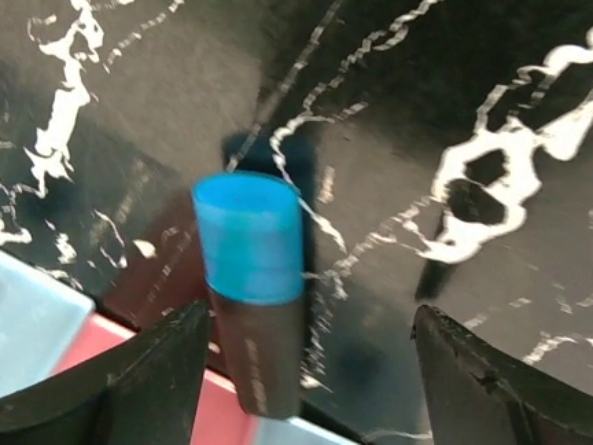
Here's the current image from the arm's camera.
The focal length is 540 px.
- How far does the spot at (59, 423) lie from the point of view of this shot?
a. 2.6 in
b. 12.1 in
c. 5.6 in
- a.
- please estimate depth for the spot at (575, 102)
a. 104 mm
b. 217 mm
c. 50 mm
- a.
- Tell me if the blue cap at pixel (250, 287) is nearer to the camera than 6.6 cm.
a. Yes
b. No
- b.
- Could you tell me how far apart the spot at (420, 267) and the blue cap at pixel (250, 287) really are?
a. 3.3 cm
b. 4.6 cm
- b.
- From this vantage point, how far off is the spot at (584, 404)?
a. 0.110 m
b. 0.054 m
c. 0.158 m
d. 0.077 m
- d.
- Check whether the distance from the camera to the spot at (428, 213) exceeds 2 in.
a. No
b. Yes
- b.
